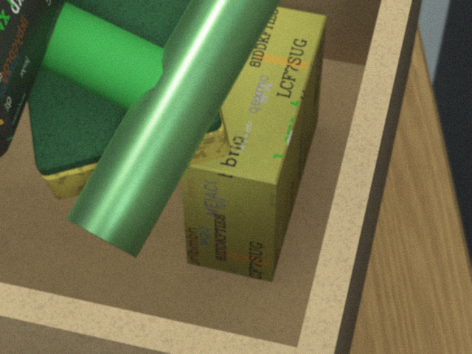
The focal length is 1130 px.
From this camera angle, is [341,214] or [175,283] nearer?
[341,214]

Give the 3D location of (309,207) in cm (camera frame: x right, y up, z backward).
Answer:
(3.2, -1.3, -48.7)

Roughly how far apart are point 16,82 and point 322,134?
0.19m

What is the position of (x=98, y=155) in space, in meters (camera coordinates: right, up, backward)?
(-0.048, 0.008, -0.393)

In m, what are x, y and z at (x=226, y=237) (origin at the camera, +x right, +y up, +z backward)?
(-0.004, -0.024, -0.446)

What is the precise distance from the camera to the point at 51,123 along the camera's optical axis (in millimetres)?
402

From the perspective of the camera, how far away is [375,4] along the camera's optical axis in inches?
19.81

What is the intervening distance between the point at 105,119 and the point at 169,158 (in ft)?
0.14

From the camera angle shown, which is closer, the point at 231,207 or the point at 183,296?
the point at 231,207

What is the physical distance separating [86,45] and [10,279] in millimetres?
128

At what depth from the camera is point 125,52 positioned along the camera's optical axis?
37.9 centimetres

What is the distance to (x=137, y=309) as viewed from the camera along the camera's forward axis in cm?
45.7

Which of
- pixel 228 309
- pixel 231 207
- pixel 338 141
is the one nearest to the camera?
pixel 231 207

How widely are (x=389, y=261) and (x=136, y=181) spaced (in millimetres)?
149

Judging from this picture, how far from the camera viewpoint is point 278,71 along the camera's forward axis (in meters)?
0.44

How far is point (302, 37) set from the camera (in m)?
0.45

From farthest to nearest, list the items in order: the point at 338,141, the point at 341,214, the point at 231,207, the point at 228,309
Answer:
the point at 338,141 → the point at 228,309 → the point at 231,207 → the point at 341,214

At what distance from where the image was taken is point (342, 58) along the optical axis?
0.54 m

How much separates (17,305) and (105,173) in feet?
0.35

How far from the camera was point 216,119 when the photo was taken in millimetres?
392

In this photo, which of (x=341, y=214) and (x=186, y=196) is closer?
(x=341, y=214)

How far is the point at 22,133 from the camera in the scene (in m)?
0.51

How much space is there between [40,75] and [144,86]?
5.8cm
